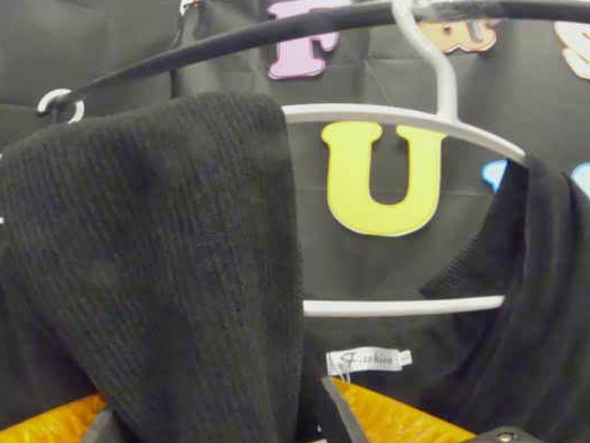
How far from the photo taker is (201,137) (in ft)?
0.352

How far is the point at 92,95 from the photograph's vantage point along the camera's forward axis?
345 millimetres

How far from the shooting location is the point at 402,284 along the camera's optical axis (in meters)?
0.792

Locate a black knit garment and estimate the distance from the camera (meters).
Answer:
(167, 283), 0.103 meters

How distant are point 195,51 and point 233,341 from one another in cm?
25.5

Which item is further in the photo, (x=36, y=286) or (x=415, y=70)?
(x=415, y=70)

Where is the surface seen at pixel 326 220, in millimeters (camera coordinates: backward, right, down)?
(-883, 79, -3)

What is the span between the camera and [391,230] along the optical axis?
809 mm

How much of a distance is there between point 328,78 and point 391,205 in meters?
0.467

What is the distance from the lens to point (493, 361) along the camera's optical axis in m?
0.166

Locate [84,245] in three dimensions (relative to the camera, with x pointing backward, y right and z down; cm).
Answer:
(-9.6, -6.4, 0.9)

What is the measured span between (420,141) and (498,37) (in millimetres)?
431

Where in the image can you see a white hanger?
(447,91)

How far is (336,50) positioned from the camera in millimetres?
979

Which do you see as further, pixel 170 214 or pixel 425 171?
pixel 425 171

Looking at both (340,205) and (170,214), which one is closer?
(170,214)

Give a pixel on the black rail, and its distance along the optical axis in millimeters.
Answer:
[280,28], 216 millimeters

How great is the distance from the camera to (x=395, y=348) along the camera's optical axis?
0.195 meters

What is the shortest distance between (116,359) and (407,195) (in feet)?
2.580

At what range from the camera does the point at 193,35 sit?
119.9 centimetres
